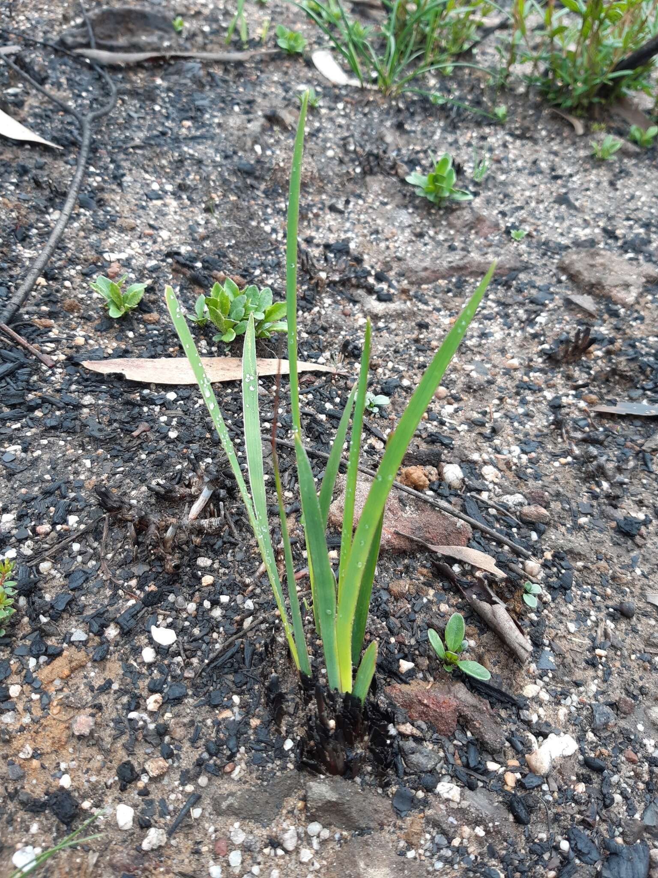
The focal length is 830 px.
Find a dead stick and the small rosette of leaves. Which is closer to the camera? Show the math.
Dead stick: at (427, 500), depth ≈ 43.0 cm
Small rosette of leaves: at (240, 311), depth ≈ 47.8 cm
Depths: 43.0 < 47.8
Answer: dead stick
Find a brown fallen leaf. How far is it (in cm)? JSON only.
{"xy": [184, 369], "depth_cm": 46.5}
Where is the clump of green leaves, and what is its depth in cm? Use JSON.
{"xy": [358, 541], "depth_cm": 28.3}
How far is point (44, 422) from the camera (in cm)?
42.8
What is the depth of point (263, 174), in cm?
60.9
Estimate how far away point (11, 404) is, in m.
0.431
